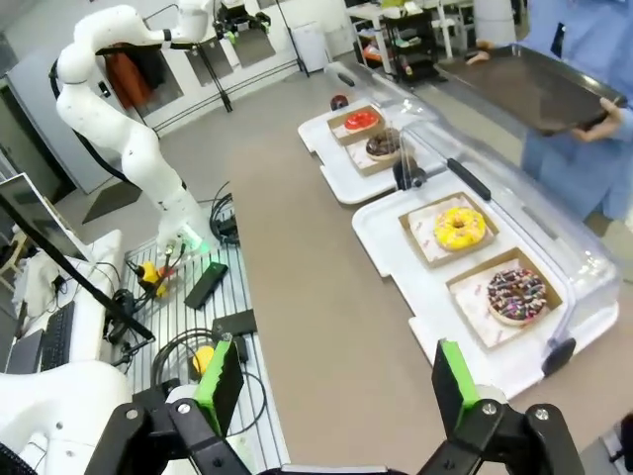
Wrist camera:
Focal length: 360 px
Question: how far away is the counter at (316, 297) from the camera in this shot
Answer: 0.637m from the camera.

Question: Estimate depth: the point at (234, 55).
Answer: 3.635m.

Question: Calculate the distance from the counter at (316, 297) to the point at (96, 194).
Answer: I get 4.020m.

